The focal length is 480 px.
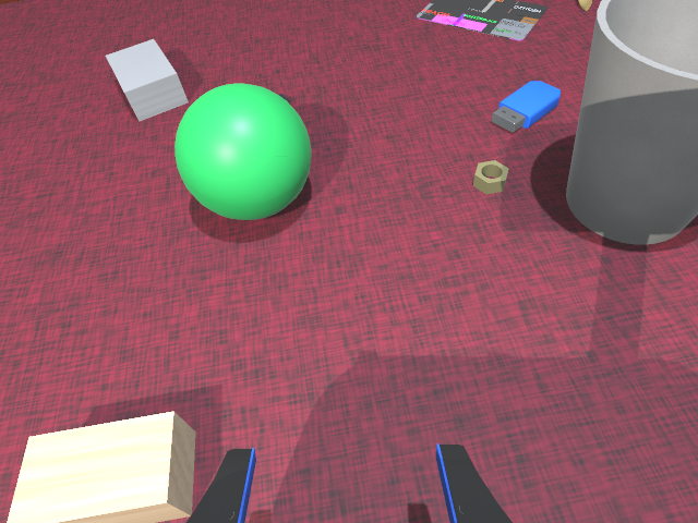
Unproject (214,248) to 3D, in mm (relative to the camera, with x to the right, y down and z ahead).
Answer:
(-70, -7, 252)

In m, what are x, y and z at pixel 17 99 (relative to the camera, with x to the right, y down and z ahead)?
(-0.244, -0.120, 0.357)

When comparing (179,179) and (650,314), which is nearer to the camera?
(650,314)

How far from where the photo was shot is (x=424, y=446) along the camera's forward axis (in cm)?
18.3

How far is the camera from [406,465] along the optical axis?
0.587 ft

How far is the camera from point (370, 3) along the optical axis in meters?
0.40

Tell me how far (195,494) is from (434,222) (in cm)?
16.2

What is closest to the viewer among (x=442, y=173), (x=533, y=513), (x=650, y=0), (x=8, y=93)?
(x=533, y=513)

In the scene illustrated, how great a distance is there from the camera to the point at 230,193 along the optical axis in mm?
220

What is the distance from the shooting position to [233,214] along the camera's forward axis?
9.18 inches

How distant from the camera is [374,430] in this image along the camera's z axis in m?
0.19

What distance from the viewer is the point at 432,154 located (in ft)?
0.92

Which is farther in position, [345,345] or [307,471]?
[345,345]

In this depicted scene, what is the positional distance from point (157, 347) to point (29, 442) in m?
0.06

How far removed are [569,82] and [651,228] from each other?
0.14 m

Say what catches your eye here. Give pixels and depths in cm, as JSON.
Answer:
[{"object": "card", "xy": [485, 15], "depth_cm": 36.9}, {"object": "cup", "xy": [638, 123], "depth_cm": 17.9}, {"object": "ball", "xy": [242, 151], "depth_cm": 21.2}, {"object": "block", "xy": [108, 473], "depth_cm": 16.4}, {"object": "nut", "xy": [493, 172], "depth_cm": 26.3}, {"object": "plug", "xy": [526, 106], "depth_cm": 28.5}]

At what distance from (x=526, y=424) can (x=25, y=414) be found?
0.674 feet

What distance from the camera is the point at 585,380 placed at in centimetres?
19.2
